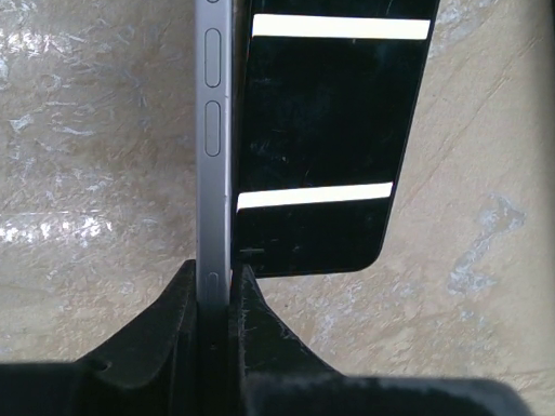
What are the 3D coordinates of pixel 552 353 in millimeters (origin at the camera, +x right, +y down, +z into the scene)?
(169, 90, 300)

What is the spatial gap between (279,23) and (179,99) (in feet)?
0.146

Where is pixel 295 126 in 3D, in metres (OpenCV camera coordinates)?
(0.007, -0.031, 0.178)

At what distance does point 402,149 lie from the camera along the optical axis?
195 millimetres

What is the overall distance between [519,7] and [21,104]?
0.194 meters

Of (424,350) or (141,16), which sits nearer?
(141,16)

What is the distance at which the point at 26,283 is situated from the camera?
0.586 ft

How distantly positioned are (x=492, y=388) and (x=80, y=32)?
0.508 ft

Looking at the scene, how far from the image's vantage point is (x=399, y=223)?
8.68 inches

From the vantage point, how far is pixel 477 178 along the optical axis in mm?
223

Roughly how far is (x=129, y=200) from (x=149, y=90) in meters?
0.044

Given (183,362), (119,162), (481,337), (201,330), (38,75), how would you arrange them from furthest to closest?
(481,337)
(119,162)
(38,75)
(201,330)
(183,362)

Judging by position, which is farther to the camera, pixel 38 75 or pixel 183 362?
pixel 38 75

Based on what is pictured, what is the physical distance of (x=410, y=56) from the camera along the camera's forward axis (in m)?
0.177

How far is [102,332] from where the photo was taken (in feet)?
0.652

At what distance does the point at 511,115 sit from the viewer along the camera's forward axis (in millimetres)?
212

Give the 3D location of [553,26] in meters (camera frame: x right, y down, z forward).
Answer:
(0.114, -0.076, 0.198)

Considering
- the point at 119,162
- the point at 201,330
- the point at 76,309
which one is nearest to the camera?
the point at 201,330

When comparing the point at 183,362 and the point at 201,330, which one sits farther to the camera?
the point at 201,330

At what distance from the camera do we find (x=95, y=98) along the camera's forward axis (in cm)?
15.7

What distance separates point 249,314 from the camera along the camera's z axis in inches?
3.85

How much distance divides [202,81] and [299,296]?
14.7cm

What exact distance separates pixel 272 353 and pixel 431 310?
0.636 feet
